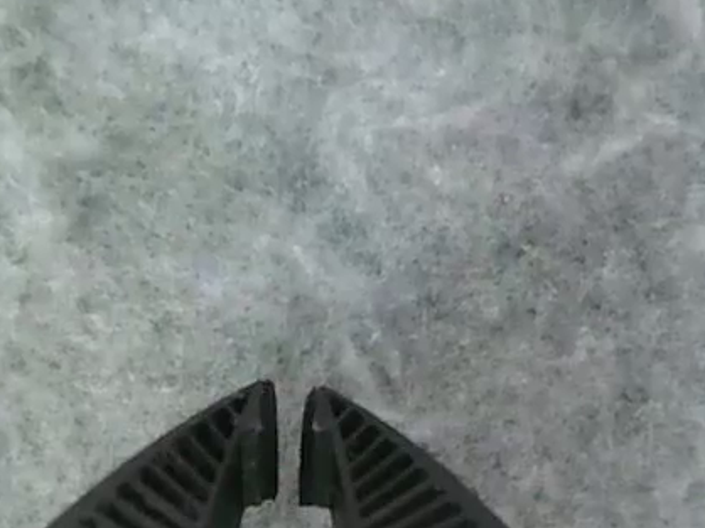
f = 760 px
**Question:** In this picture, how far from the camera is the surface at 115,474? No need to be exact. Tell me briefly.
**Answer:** From where the picture was taken, the surface at 115,474 is about 10 centimeters away.

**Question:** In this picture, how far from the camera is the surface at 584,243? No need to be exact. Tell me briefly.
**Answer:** From where the picture was taken, the surface at 584,243 is about 15 centimeters away.

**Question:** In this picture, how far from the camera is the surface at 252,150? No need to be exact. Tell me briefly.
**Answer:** From where the picture was taken, the surface at 252,150 is about 14 centimeters away.

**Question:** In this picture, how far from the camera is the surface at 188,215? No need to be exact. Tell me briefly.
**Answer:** From where the picture was taken, the surface at 188,215 is about 13 centimeters away.

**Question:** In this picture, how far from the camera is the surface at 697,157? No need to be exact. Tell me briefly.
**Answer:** From where the picture was taken, the surface at 697,157 is about 15 centimeters away.

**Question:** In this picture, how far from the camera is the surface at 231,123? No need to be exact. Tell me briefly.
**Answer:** From where the picture was taken, the surface at 231,123 is about 13 centimeters away.

